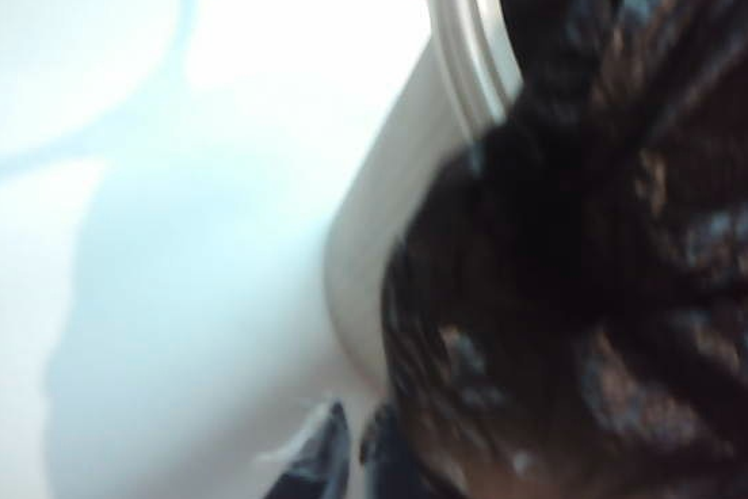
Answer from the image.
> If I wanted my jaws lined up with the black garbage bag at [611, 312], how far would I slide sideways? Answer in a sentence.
Taken left-right from the claw, the black garbage bag at [611, 312] is located 5.0cm right.
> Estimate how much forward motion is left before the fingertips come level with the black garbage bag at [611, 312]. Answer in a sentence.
Projected onto the approach axis, the distance from the fingertips to the black garbage bag at [611, 312] comes to 3.8cm.
